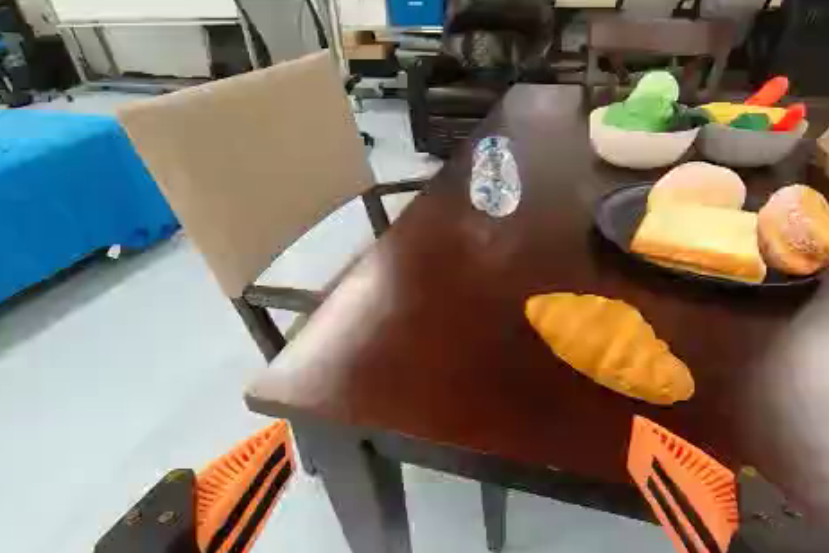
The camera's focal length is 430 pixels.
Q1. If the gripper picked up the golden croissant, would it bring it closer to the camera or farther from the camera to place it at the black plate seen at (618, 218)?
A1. Farther.

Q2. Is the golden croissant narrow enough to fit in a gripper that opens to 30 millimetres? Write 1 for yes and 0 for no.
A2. 0

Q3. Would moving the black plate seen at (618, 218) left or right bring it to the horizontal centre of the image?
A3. Left.

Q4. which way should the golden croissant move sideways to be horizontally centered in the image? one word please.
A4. Left.

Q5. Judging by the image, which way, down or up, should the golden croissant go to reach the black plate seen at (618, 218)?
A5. Up.

